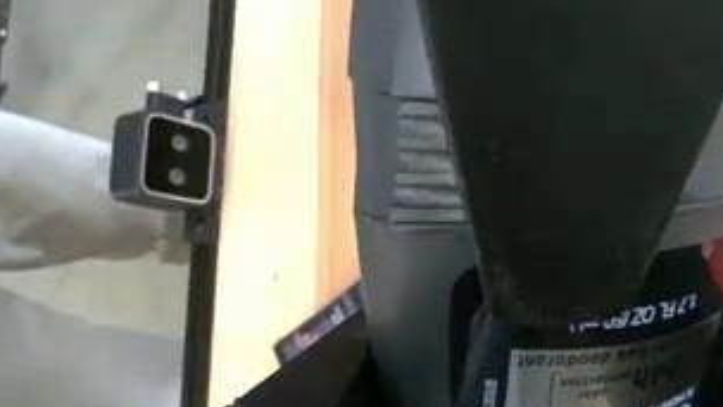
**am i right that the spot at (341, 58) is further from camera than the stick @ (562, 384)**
yep

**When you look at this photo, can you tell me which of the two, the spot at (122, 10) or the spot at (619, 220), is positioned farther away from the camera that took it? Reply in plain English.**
The spot at (122, 10).

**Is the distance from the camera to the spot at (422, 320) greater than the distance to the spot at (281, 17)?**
nope

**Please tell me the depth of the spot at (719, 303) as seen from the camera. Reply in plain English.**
The spot at (719, 303) sits about 7.3 centimetres away.

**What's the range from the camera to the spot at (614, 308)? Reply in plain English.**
About 6.7 centimetres.

